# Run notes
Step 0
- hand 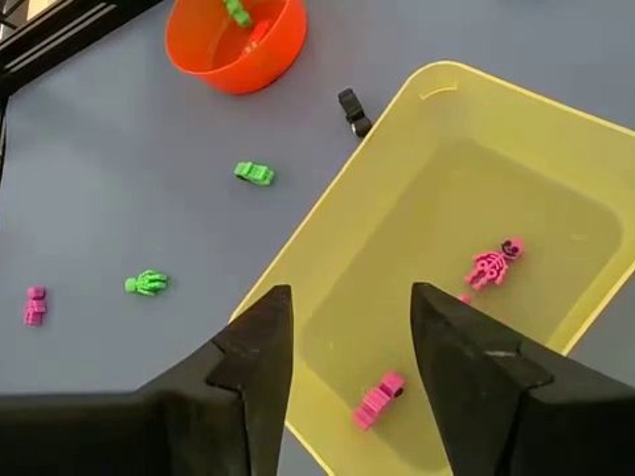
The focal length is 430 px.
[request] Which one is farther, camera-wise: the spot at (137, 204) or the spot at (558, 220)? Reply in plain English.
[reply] I'd go with the spot at (137, 204).
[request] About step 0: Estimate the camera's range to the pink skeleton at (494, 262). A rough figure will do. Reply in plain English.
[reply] That's 23 centimeters.
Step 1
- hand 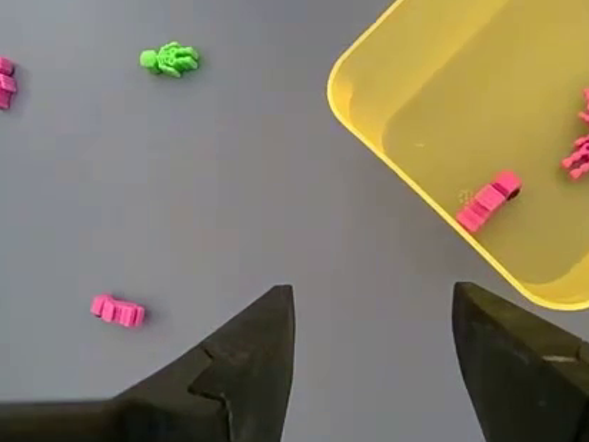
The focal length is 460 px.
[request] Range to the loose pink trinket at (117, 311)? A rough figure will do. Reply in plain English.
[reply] 26 centimeters.
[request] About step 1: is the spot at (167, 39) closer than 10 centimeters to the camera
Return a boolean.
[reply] False
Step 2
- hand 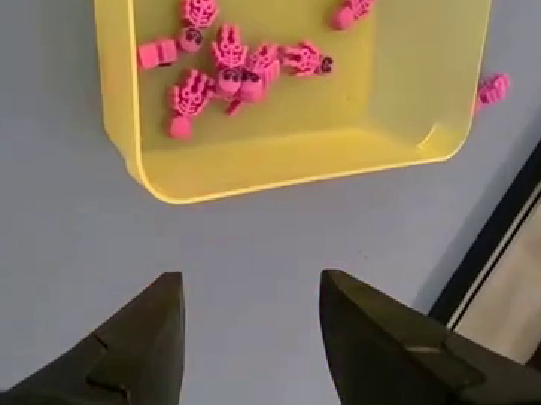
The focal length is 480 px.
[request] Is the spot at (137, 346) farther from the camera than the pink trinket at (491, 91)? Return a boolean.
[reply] False
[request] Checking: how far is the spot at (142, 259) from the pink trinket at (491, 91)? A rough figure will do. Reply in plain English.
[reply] Around 27 centimeters, point to point.
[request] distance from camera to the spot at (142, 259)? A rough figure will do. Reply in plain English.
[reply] It's about 26 centimeters away.
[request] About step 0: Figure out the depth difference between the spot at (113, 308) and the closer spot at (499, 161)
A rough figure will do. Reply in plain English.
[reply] Close to 10 centimeters.
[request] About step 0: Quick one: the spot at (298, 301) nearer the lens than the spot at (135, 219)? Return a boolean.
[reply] True
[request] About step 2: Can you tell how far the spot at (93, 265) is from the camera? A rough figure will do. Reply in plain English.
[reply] It's 24 centimeters away.
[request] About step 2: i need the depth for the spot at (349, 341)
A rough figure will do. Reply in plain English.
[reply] Somewhere near 9 centimeters.
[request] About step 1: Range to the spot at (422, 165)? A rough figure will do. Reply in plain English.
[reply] 23 centimeters from the camera.
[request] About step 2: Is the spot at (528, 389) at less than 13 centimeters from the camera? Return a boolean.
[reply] True
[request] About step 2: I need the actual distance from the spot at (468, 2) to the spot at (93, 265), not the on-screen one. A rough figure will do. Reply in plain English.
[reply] Estimated: 23 centimeters.
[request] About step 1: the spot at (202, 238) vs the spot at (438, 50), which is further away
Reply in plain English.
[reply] the spot at (202, 238)
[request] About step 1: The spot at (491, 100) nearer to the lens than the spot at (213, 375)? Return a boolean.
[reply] False
